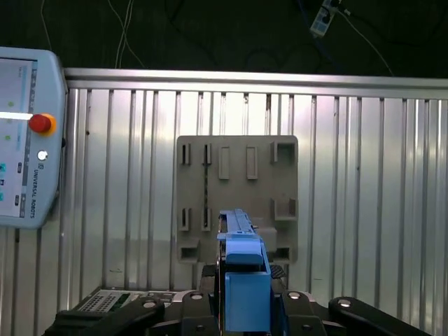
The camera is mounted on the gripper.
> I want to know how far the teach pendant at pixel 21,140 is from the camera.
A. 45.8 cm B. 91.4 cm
A
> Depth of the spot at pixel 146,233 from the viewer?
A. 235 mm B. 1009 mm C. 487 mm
C
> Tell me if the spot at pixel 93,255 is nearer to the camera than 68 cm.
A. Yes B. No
A
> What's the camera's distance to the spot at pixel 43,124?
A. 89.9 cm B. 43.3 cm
B
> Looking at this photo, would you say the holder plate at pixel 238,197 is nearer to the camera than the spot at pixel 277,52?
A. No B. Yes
B
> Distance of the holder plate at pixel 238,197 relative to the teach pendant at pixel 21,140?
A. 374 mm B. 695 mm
A
